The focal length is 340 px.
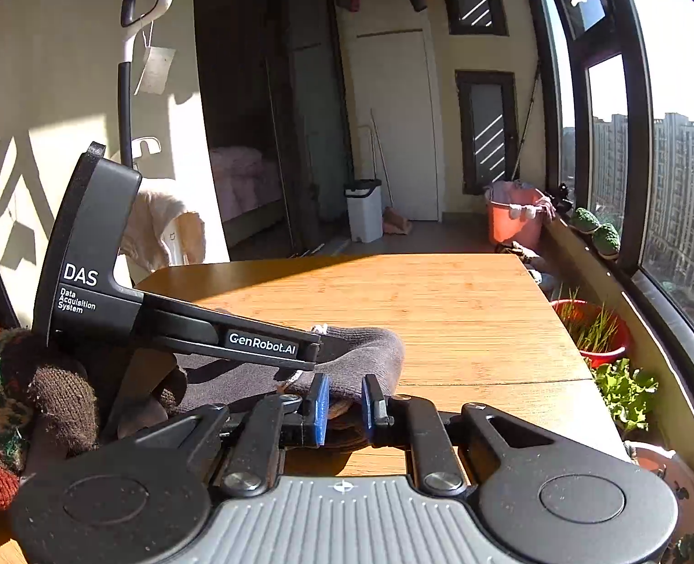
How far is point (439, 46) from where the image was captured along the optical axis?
1.971 metres

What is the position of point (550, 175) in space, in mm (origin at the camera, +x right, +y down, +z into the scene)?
(1460, -785, 2048)

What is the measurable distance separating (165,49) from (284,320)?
55.9cm

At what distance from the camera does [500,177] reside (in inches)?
88.48

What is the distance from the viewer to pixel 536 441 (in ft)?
0.220

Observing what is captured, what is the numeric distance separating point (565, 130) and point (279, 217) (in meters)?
2.204

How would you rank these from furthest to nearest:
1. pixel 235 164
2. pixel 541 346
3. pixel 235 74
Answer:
1. pixel 235 164
2. pixel 235 74
3. pixel 541 346

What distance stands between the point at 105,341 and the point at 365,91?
2.570m

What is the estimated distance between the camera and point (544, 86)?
5.979ft

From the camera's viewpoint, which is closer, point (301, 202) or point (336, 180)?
point (301, 202)

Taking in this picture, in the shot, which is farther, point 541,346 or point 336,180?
point 336,180

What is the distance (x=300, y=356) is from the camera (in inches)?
6.80

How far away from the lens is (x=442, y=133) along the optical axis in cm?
225.0

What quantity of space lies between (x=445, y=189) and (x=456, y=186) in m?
0.090

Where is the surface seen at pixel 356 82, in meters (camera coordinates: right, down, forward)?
(0.071, -1.490, 2.234)

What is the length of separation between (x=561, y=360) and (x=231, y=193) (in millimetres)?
2067

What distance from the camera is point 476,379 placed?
0.782 feet

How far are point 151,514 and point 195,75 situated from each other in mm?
1203

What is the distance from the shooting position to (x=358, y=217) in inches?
83.80

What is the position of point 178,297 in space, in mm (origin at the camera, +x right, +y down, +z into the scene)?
(-236, 19, 436)

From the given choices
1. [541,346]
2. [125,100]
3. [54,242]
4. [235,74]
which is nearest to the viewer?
[54,242]

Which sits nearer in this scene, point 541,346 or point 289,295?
point 541,346

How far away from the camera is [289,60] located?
150.6cm
